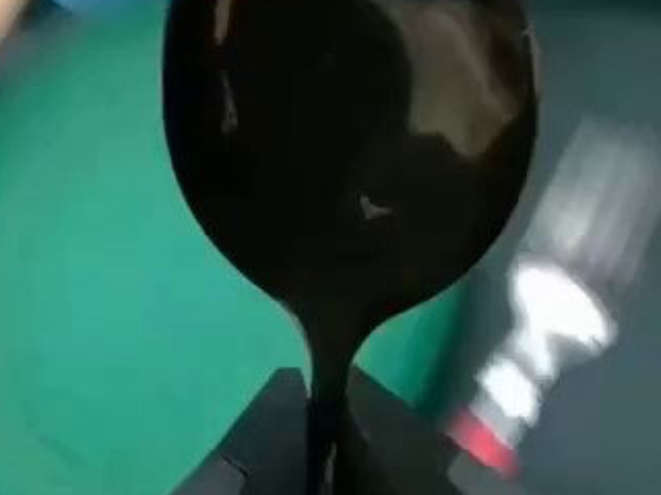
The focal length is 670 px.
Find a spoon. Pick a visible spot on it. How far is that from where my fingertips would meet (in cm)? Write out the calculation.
Where the fingertips would meet: pixel (305, 392), depth ≈ 10.9 cm
Spoon: pixel (348, 102), depth ≈ 8.9 cm
Ahead = object depth - fingertip depth = 8.9 - 10.9 = -2.0 cm
Right of the fingertips ≈ 0.4 cm
Down from the fingertips ≈ -4.2 cm
Distance = √(ahead² + right² + down²) = √((-2.0)² + 0.4² + (-4.2)²) = 4.7 cm
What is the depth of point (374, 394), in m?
0.092
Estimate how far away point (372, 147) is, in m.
0.090
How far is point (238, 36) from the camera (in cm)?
8.8
